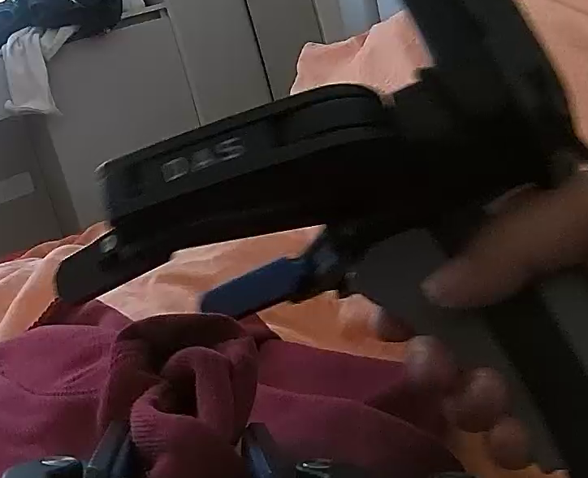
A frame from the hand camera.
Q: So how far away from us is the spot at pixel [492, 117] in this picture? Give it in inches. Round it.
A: About 6 inches
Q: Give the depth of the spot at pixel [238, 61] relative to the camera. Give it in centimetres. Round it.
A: About 198 centimetres
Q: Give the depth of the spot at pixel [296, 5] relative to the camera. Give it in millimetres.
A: About 2060 millimetres
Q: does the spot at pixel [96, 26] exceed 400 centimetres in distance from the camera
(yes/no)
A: No
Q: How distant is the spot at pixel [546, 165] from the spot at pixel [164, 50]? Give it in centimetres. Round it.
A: About 183 centimetres
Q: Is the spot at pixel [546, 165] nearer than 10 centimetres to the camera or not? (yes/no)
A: No
